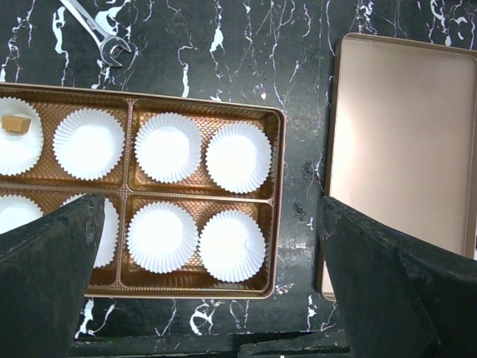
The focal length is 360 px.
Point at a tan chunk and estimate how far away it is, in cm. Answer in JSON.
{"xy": [16, 124], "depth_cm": 36.8}
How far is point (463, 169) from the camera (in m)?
0.46
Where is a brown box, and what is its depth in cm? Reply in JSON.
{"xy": [45, 184], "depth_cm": 37.3}
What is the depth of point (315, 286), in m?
0.44
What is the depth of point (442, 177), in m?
0.46
